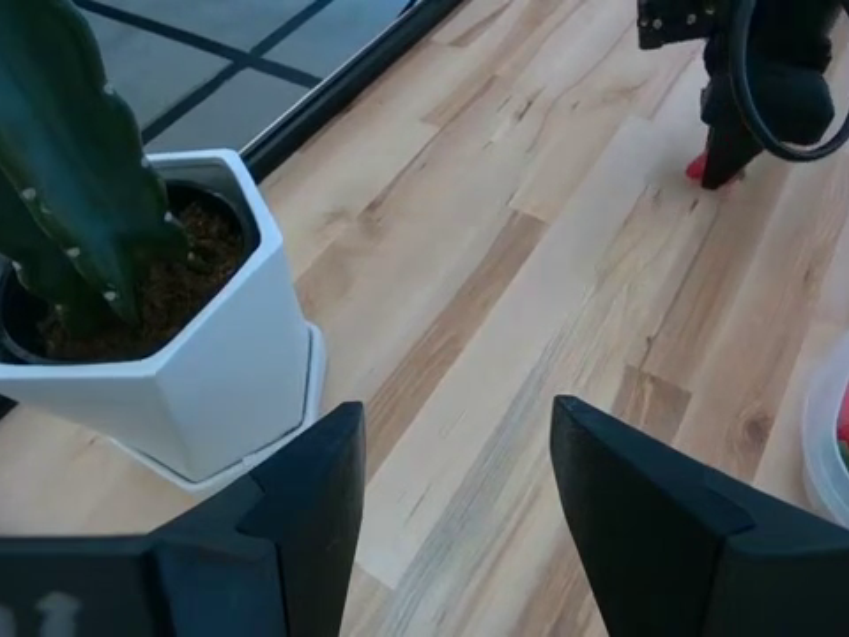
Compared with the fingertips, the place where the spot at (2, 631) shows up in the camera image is lower.
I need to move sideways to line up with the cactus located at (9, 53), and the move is 12 centimetres to the left.
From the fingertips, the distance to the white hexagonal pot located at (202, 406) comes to 17 centimetres.
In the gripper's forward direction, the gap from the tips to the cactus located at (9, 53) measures 8 centimetres.
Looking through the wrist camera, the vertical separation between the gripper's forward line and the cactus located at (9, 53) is 7 centimetres up.
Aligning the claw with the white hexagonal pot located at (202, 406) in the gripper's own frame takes 10 centimetres to the left and 6 centimetres down.
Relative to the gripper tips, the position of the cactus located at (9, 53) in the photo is higher.
